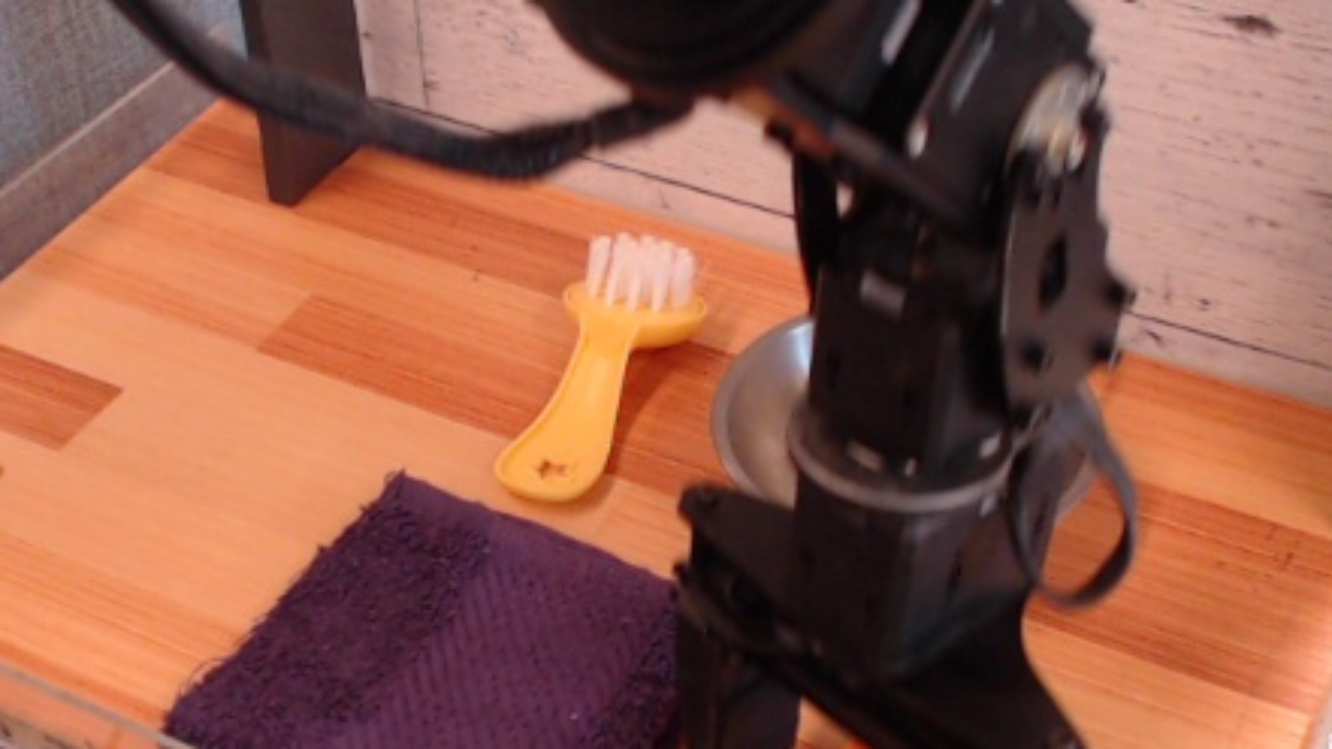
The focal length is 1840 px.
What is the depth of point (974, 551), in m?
0.335
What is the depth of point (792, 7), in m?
0.207
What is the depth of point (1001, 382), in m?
0.297
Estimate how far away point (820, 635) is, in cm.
34.8
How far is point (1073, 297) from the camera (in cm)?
29.8
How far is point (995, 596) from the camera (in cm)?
35.1
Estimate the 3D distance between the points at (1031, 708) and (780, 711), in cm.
8.1
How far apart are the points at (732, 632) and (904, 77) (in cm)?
15.0
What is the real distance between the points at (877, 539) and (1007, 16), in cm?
10.3
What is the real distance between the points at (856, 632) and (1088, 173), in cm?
9.8
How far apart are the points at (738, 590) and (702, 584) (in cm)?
0.8
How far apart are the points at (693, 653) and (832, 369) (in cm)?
9.0
